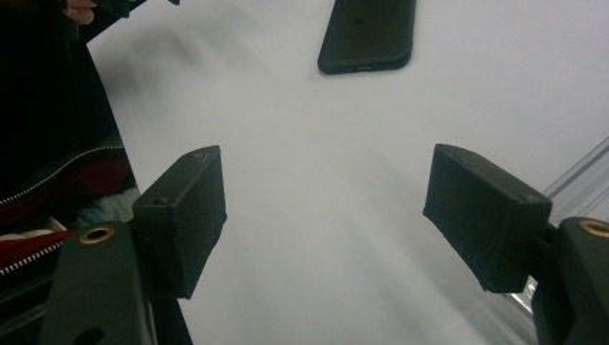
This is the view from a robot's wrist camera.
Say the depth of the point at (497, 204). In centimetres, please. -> 8 cm
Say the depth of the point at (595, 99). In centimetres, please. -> 18 cm
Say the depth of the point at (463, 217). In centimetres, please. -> 9 cm
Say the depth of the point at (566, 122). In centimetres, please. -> 18 cm
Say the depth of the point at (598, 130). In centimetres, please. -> 17 cm
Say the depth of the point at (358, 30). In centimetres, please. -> 27 cm
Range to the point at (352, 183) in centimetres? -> 21 cm
